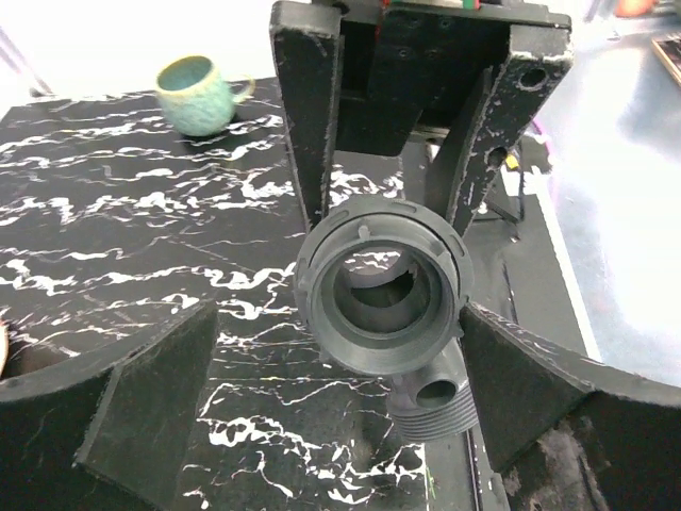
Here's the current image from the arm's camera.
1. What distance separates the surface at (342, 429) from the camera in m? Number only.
0.385
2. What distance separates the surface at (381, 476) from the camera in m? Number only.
0.361
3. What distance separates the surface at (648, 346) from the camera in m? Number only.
0.390
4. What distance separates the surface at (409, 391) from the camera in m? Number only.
0.183
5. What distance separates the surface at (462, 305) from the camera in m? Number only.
0.147
